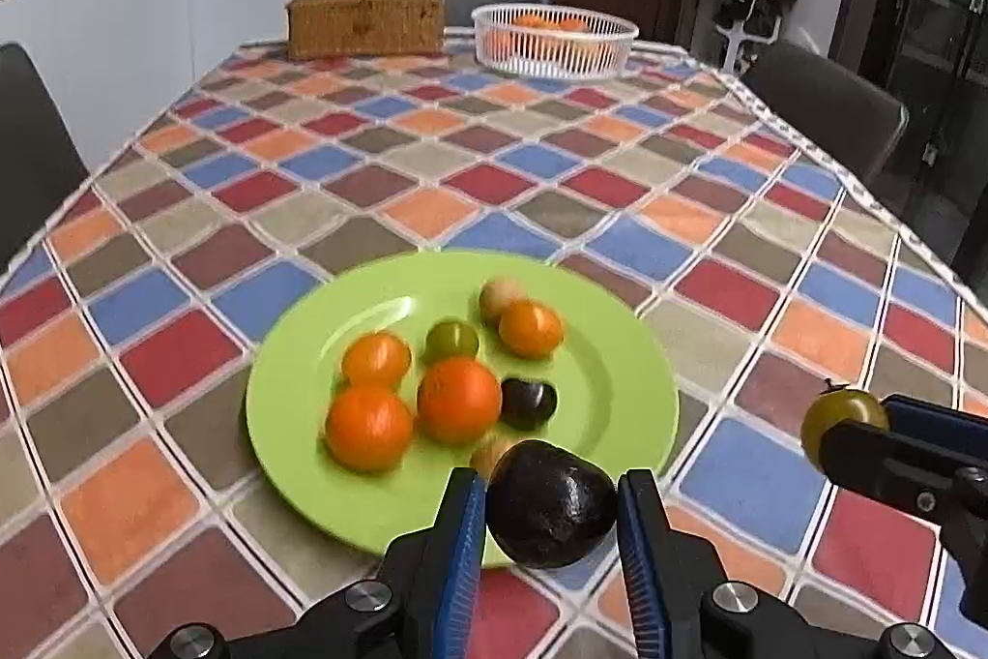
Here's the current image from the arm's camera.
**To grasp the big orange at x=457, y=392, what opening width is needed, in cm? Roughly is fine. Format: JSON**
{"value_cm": 4}

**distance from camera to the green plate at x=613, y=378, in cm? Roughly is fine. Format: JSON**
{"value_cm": 32}

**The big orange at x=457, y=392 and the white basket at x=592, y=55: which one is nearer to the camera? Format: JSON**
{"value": "big orange"}

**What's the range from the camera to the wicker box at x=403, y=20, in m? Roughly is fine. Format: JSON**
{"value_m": 0.82}

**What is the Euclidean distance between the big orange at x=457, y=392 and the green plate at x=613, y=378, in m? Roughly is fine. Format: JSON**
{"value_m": 0.09}

